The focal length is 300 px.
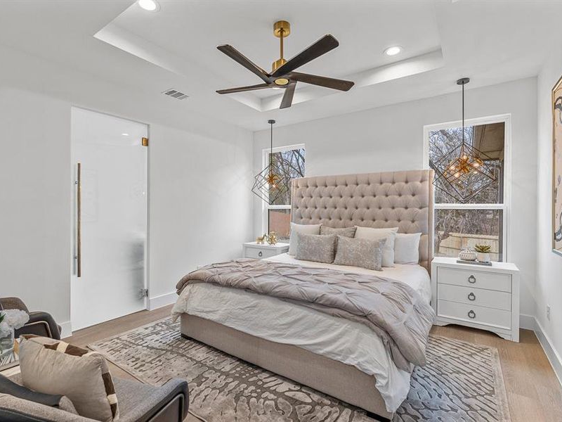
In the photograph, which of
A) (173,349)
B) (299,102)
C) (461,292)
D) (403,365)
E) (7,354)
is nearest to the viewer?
(7,354)

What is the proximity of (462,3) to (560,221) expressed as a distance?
68.2 inches

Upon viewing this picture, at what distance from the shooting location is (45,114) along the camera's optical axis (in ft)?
9.23

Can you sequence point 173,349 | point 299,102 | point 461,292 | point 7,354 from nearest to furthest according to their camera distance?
point 7,354
point 173,349
point 461,292
point 299,102

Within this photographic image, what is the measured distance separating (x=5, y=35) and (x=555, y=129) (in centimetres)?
454

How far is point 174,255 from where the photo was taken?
4095 mm

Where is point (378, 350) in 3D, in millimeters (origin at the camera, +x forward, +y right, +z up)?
(1830, 577, -826)

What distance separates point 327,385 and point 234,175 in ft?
12.2

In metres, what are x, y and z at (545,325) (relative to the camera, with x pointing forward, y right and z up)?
(2.83, 2.36, -1.03)

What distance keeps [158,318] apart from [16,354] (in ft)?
6.60

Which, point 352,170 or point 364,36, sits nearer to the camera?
point 364,36

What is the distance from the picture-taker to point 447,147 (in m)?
3.85

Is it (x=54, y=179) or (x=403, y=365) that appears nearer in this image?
(x=403, y=365)

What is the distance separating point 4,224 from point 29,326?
46.4 inches

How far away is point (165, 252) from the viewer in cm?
397

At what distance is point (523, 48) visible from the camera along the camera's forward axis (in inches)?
106

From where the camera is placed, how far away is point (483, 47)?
2674mm

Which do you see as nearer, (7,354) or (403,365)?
(7,354)

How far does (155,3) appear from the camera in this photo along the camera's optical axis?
90.0 inches

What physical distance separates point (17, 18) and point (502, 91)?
460 cm

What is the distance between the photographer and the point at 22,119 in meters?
2.67

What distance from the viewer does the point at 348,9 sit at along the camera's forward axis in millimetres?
2436

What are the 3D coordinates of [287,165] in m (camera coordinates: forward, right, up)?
(5.22, 0.10, 0.78)
